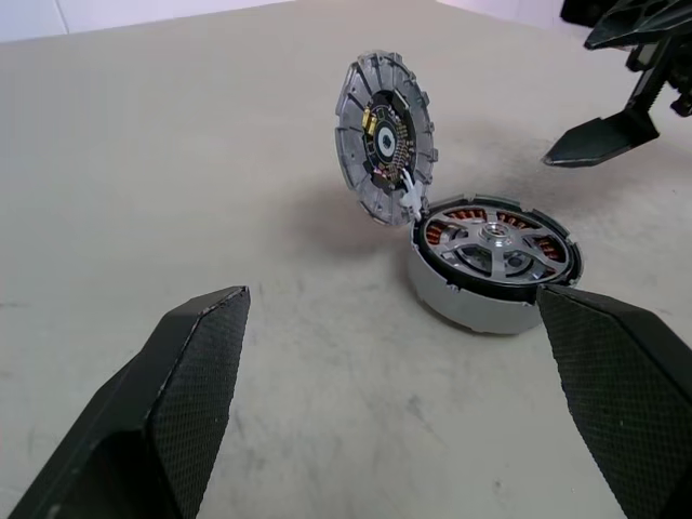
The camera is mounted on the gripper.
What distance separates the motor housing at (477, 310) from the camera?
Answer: 17.7 cm
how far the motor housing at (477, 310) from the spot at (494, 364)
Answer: 2.4 cm
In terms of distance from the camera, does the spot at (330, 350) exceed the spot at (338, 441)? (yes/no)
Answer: Yes
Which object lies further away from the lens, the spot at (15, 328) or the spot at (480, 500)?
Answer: The spot at (15, 328)
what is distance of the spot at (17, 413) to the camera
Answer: 15.4 cm
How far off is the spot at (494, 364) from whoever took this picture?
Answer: 17.7 cm
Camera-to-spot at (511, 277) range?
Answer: 18.2 cm
